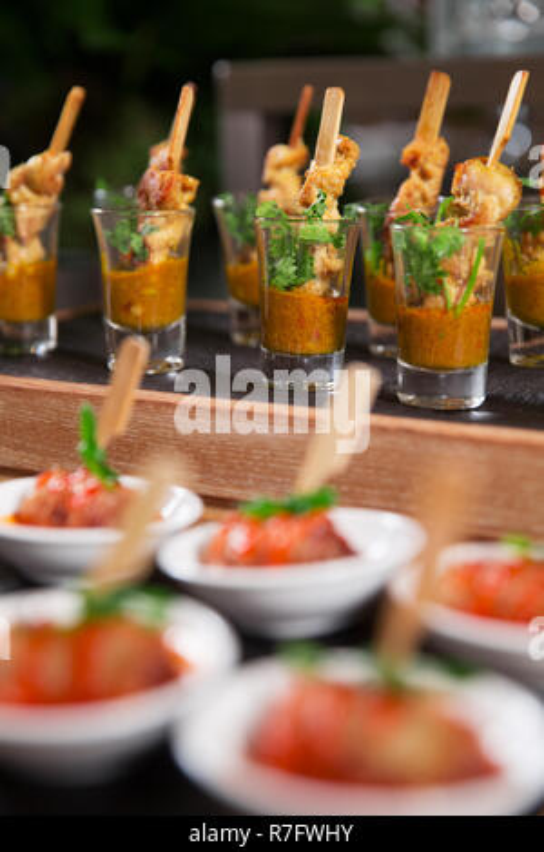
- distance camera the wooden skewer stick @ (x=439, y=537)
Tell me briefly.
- It's about 47.5 cm away.
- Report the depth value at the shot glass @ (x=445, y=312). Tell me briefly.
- It's 64.8 cm away.
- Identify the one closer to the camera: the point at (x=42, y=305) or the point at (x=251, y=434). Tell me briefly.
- The point at (x=251, y=434), by the look of it.
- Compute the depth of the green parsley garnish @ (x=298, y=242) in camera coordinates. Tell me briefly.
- It's roughly 67.2 cm from the lens.
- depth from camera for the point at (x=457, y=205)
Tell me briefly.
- Maybe 67.0 cm.
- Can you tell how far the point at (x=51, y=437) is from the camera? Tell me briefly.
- 67.5 cm from the camera.
